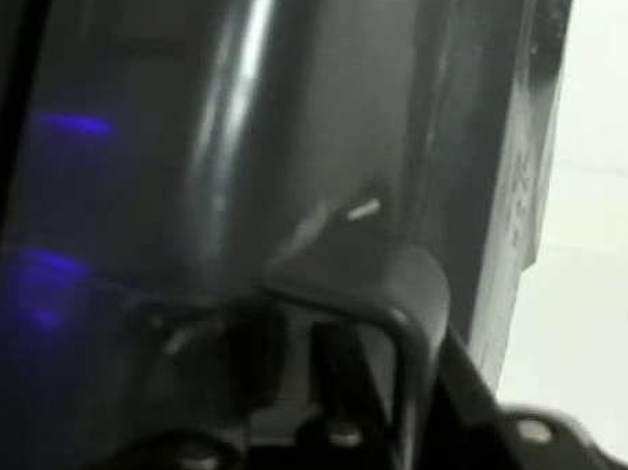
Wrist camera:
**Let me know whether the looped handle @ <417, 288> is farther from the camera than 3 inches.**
yes

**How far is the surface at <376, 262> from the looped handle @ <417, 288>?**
0.3 inches

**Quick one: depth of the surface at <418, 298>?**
5.6 inches

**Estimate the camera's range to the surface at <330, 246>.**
5.7 inches

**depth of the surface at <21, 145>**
5.0 inches

